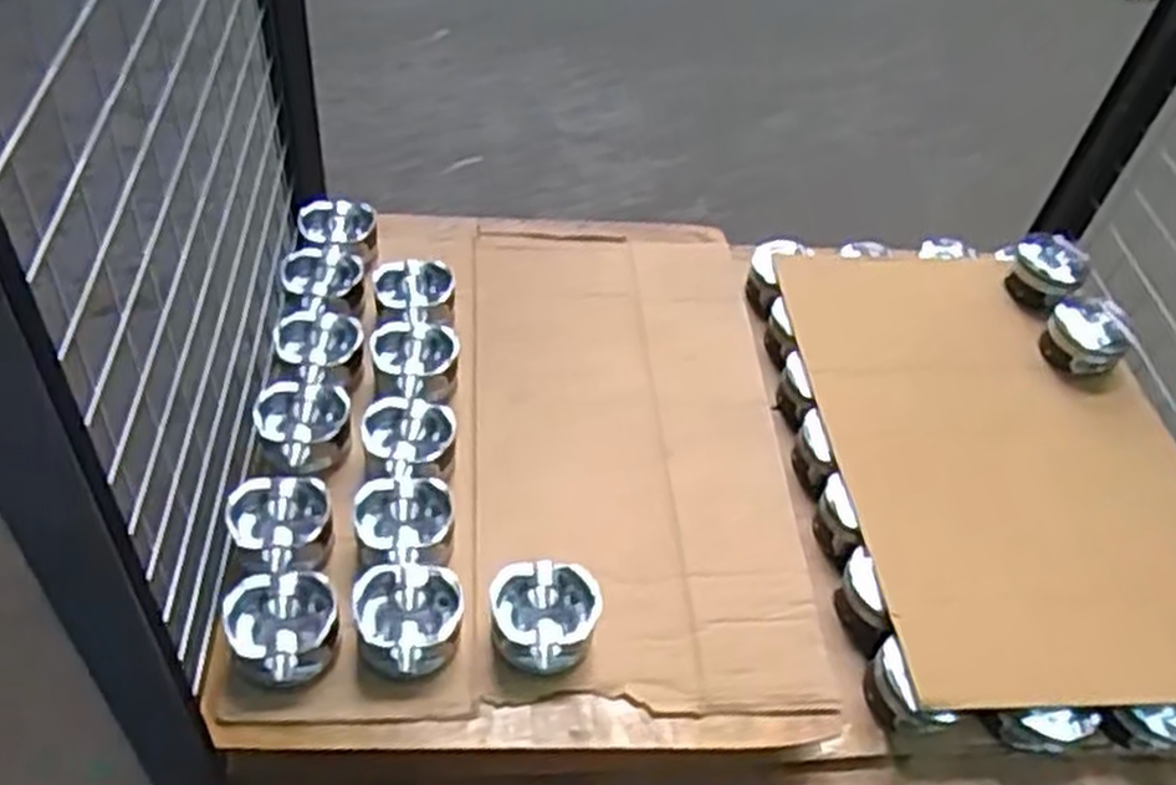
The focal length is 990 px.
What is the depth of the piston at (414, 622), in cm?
81.1
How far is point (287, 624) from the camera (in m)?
0.774
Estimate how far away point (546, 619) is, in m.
0.782
